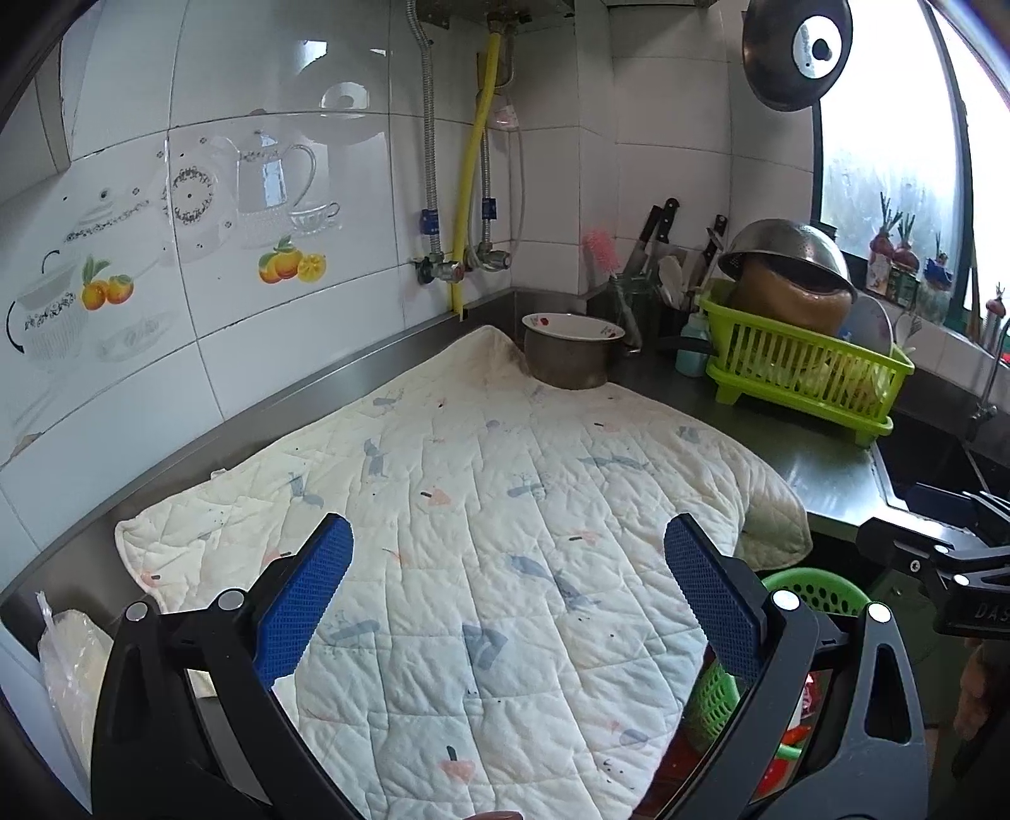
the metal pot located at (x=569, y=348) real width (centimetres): 14.5
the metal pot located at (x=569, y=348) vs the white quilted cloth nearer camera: white quilted cloth
